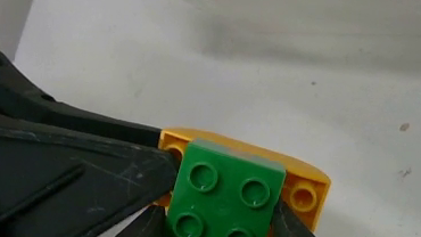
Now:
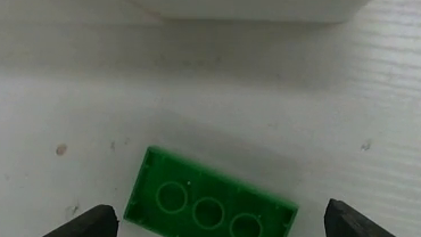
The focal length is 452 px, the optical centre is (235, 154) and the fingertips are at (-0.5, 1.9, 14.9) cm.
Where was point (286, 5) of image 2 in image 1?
out of view
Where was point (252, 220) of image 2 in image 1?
out of view
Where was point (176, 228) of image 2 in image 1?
out of view
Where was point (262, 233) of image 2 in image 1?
out of view
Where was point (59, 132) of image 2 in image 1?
[405, 114]
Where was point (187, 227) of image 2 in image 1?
out of view
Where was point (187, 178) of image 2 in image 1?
out of view
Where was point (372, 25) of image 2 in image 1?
out of view
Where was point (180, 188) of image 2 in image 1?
out of view
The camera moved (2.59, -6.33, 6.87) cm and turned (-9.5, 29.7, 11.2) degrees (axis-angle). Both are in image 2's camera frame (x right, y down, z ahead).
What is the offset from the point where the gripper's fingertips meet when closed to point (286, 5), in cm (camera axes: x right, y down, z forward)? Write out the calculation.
Match in image 1: out of view, so can't triangulate
Depth ≈ 13.7 cm
Right of the camera = (x − centre x) × depth / focal length = (286 − 235) × 13.7 / 452 = 1.5 cm
Down from the camera = (y − centre y) × depth / focal length = (5 − 154) × 13.7 / 452 = -4.5 cm
From the fingertips = (right, down, depth) − fingertips = (1.5, -4.5, 13.7) − (-0.5, 1.9, 14.9) = (2.0, -6.4, -1.2) cm
Would closing now pinch that exact spot? no
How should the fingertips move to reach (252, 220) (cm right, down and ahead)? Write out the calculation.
Match in image 1: out of view, so can't triangulate
Depth ≈ 17.5 cm
Right of the camera = (x − centre x) × depth / focal length = (252 − 235) × 17.5 / 452 = 0.7 cm
Down from the camera = (y − centre y) × depth / focal length = (220 − 154) × 17.5 / 452 = 2.6 cm
From the fingertips = (right, down, depth) − fingertips = (0.7, 2.6, 17.5) − (-0.5, 1.9, 14.9) = (1.2, 0.7, 2.6) cm
Would closing now pinch that exact spot? no
